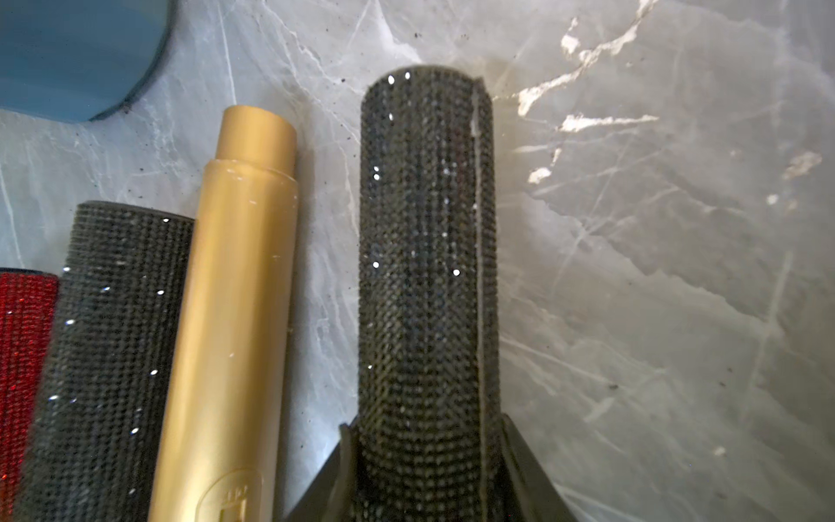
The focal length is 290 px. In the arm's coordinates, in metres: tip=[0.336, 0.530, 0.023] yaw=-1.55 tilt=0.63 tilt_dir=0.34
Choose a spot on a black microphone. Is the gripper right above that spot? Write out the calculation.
Black microphone: pixel (429, 271)
Spot straight below the gripper: (426, 429)
Offset right in the picture ≈ 0.007 m
Offset up in the picture ≈ 0.046 m
Picture right, in the arm's axes = (cos(yaw), sin(yaw)) = (cos(-1.55), sin(-1.55)) = (0.021, -1.000)
Picture up, in the arm's axes = (-sin(yaw), cos(yaw)) = (1.000, 0.021)
Move = offset right * picture right + offset up * picture up = 0.007 * (0.021, -1.000) + 0.046 * (1.000, 0.021) = (0.046, -0.006) m
New position = tip + move = (0.336, 0.530) + (0.046, -0.006) = (0.382, 0.524) m
Length of the move = sqrt(0.046^2 + (-0.006)^2) = 0.046 m
Lined up (within 0.02 m)? 0.046 >= 0.02, so no
